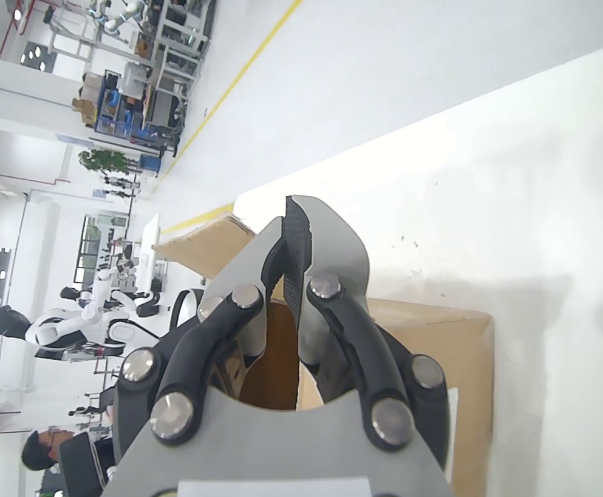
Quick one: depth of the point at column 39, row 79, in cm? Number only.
433.9
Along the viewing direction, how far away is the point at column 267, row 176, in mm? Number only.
2051
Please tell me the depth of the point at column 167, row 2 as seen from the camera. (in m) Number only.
3.566
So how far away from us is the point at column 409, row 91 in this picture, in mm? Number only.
1107
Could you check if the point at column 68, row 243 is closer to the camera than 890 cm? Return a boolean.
true
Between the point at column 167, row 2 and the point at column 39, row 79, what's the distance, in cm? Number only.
278.3
